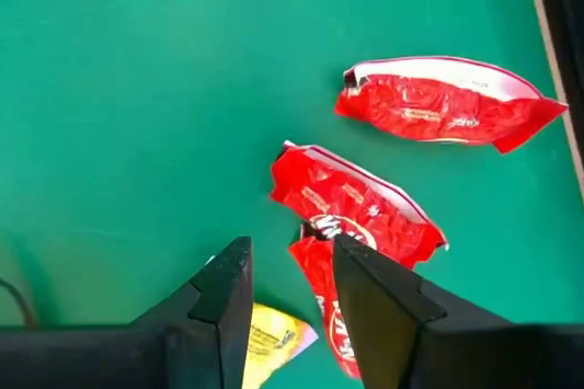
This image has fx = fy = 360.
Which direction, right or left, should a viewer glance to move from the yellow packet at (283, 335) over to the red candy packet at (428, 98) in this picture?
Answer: right
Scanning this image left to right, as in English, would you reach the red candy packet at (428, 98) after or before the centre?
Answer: after
